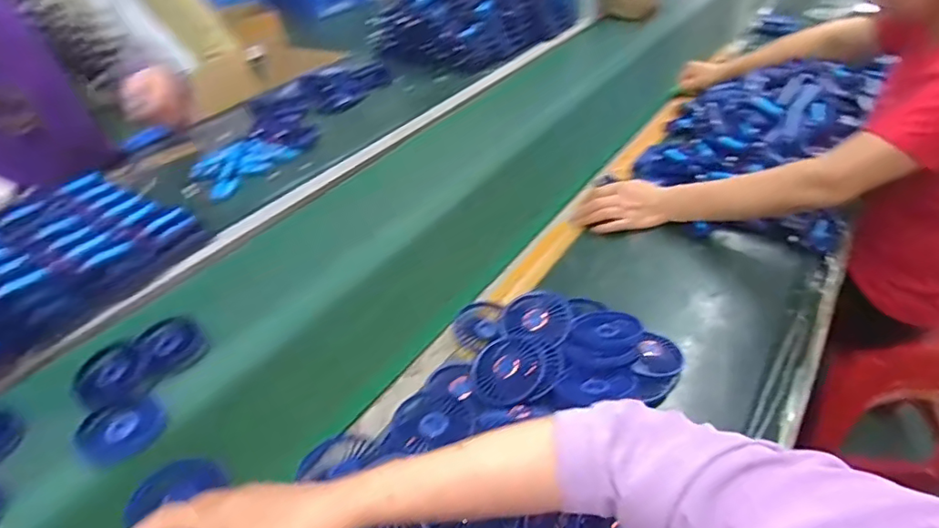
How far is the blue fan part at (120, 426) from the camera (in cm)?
62.5
